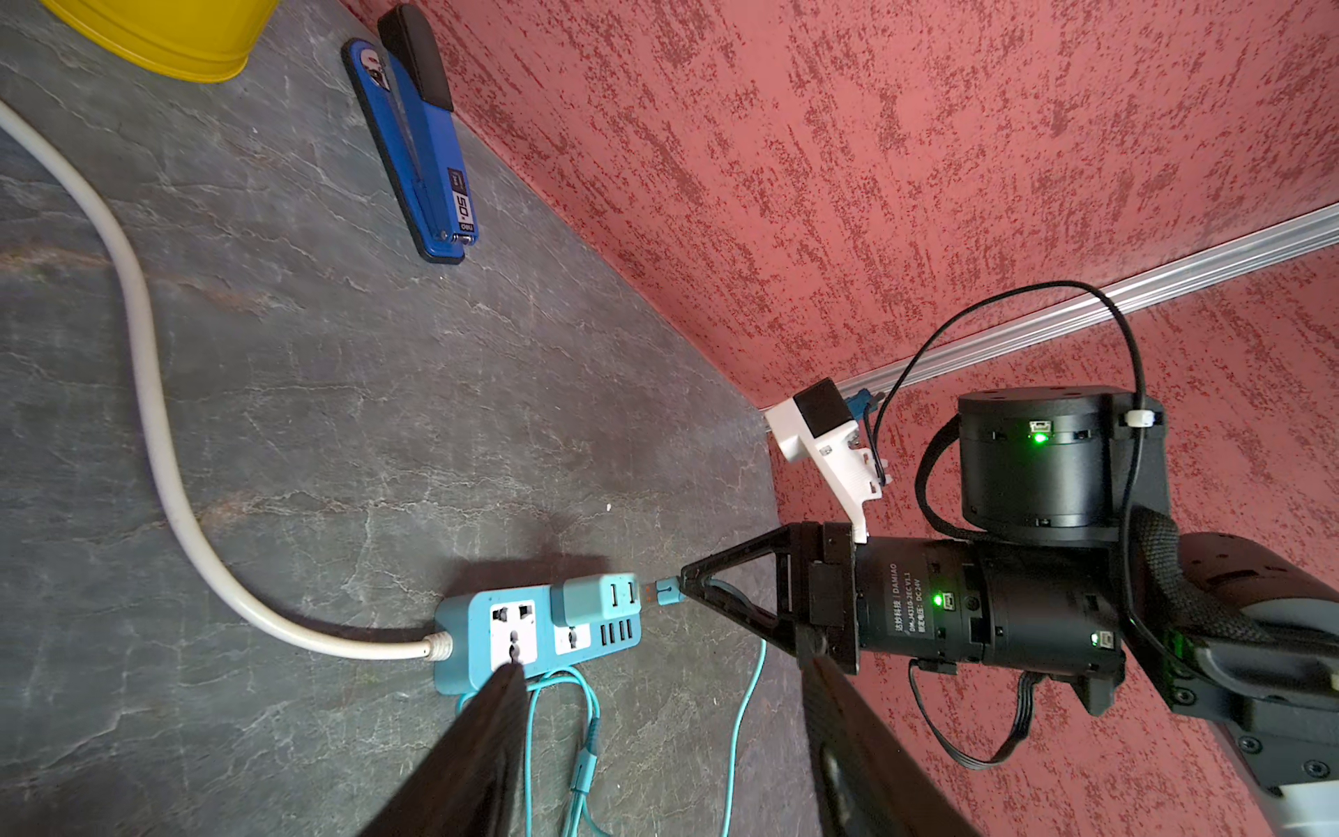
With y growing downward, would a filter keeping objects whose y is smaller than the y of the blue stapler keep the power strip?
Answer: no
In standard image coordinates, where y grows downward, which of the blue stapler or the power strip has the larger y value?
Answer: the power strip
Would a person facing the camera need to reach to their left to get the blue stapler?
Answer: no
